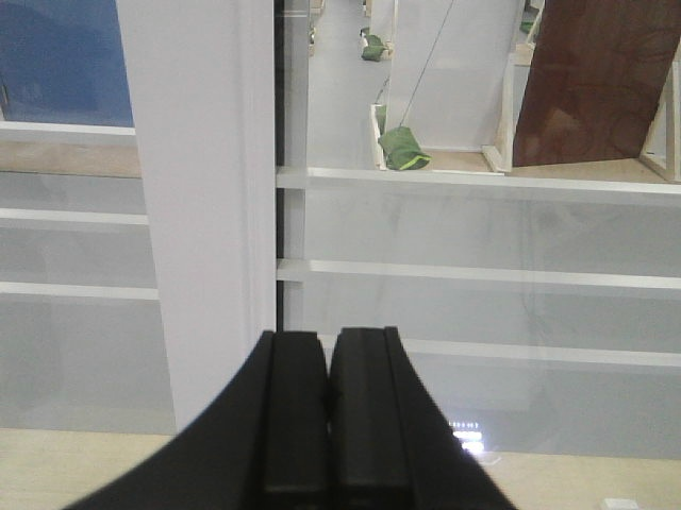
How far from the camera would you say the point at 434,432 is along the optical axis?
8.1 centimetres

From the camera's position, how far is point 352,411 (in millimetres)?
86

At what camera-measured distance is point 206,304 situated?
344mm

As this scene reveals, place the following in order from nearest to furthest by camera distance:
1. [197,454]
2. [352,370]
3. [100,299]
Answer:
1. [197,454]
2. [352,370]
3. [100,299]

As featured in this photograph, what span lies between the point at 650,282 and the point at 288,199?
245mm

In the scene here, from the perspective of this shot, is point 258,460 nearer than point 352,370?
Yes

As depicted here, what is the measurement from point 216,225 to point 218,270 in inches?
1.16

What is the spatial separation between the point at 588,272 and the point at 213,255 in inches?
9.65

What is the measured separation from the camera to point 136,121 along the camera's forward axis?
0.298 m

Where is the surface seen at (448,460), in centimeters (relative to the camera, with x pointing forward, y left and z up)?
(7.5, -1.7, -3.2)

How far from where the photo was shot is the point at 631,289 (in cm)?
35.0

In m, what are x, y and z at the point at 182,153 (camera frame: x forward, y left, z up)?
(0.309, 0.084, 0.048)

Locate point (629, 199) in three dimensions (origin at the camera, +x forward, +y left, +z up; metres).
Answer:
(0.323, -0.187, 0.022)

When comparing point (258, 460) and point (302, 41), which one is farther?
point (302, 41)

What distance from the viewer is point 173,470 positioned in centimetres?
6.9

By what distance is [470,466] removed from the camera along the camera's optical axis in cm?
7.4

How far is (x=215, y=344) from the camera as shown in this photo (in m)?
0.344

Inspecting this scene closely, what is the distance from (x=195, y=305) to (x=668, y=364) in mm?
309

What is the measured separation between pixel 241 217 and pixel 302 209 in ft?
0.173

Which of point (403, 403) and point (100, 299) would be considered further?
point (100, 299)

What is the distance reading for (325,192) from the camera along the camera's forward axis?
1.152 feet

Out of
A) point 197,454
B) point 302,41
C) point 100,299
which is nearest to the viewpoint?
point 197,454

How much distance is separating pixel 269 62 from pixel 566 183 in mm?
193
